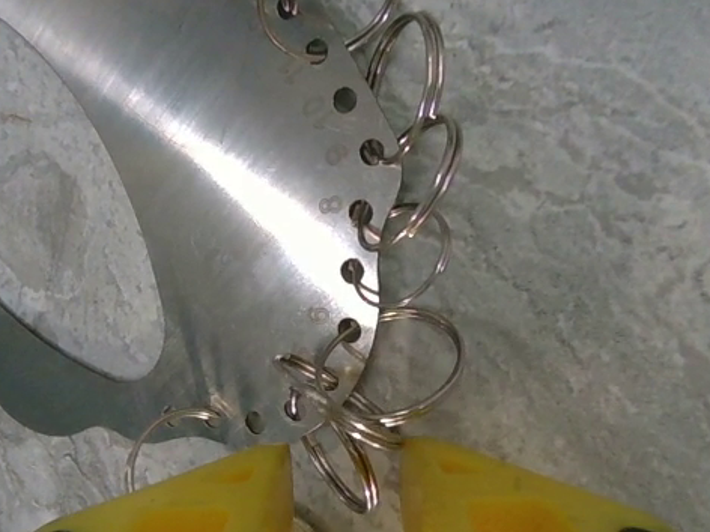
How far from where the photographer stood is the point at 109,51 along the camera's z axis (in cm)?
11.5

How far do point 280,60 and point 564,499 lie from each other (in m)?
0.081

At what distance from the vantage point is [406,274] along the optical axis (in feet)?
0.319

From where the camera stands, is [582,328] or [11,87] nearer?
[582,328]

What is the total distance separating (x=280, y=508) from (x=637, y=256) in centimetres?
6.2

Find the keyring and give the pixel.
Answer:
[430,122]

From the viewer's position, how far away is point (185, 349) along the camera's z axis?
0.114 m

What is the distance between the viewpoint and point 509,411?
93 millimetres

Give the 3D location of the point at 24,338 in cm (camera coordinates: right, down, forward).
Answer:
(-7.3, 1.6, 12.9)

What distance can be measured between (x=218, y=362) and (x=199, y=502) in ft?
0.135

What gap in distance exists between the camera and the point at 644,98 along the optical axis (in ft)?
0.272

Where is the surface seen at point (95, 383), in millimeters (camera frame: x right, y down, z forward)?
(-55, 25, 123)

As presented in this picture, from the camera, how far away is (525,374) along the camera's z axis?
0.092 meters

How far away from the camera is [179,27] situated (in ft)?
0.356

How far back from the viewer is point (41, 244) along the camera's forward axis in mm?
125

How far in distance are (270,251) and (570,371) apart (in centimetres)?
5.4

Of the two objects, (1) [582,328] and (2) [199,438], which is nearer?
(1) [582,328]
